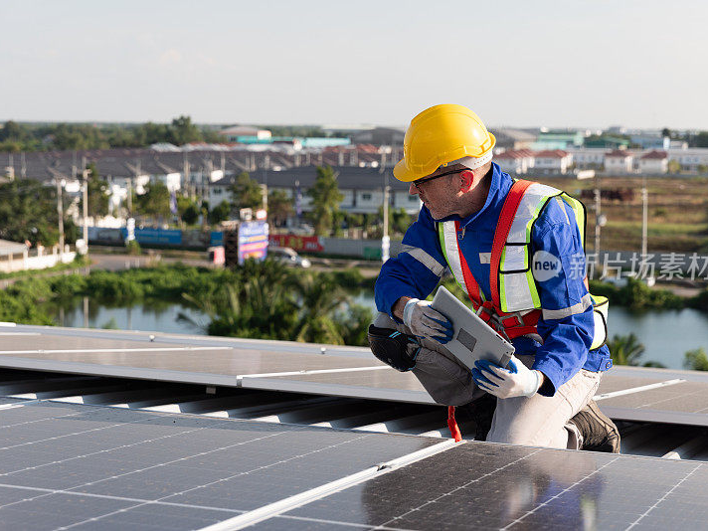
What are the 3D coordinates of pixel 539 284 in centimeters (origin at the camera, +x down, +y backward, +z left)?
(8, -444, -78)

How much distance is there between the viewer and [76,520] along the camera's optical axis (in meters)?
2.98

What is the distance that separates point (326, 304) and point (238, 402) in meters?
23.9

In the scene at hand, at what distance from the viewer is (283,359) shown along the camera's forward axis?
25.1 feet

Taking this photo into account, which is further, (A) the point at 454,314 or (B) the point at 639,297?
(B) the point at 639,297

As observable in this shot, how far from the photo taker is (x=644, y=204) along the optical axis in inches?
2524

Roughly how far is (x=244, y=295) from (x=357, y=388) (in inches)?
1117

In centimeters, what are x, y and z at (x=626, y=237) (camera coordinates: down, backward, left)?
(-206, -7654, -1981)

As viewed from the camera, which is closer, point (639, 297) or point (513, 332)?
point (513, 332)

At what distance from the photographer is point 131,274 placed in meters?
58.5

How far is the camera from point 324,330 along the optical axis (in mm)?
28407

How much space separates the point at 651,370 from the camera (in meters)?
7.89

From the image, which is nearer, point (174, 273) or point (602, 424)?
point (602, 424)

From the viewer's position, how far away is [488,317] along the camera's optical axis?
477cm

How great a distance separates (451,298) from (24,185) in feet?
238

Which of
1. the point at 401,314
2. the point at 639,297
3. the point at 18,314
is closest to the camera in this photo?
the point at 401,314

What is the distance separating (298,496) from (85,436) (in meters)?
1.40

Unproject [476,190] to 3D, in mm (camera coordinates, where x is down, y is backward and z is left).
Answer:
(-329, -4624, -538)

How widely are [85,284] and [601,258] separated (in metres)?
29.4

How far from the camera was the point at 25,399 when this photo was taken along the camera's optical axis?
18.5ft

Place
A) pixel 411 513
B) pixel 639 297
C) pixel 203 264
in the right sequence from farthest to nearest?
pixel 203 264 > pixel 639 297 > pixel 411 513

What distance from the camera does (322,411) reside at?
6.20 meters

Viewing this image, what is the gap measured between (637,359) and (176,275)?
104 ft
